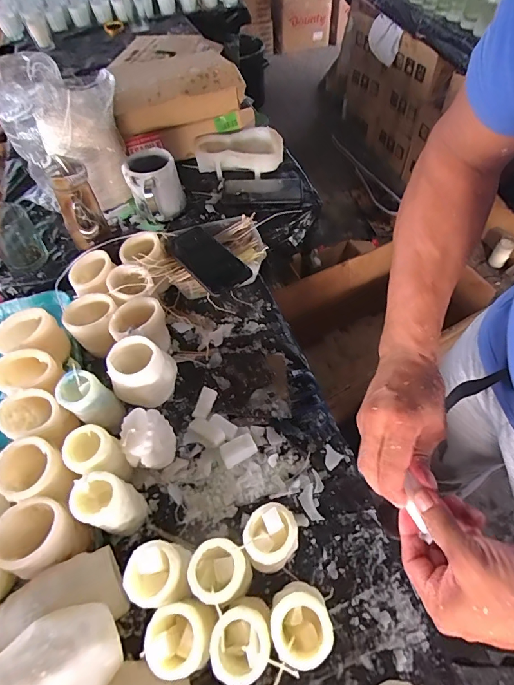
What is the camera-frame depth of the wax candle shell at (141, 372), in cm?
52.9
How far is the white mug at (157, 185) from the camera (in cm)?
70.9
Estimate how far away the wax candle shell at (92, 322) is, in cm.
59.6
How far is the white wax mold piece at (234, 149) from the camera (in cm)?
81.3
